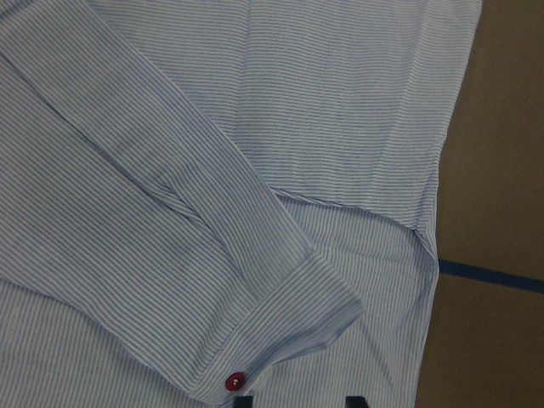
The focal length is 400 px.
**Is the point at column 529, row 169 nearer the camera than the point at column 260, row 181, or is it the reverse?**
The point at column 260, row 181

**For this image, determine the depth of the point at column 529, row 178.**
33.0 cm

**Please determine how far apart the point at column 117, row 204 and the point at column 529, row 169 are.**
32.4 cm

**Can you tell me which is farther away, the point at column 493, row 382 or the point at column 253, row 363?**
The point at column 493, row 382

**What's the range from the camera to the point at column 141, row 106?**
25.2 cm

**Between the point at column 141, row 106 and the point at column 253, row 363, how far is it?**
17.7 cm

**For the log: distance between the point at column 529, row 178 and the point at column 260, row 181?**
23.4 cm

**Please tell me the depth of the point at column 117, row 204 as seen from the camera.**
24.4 cm

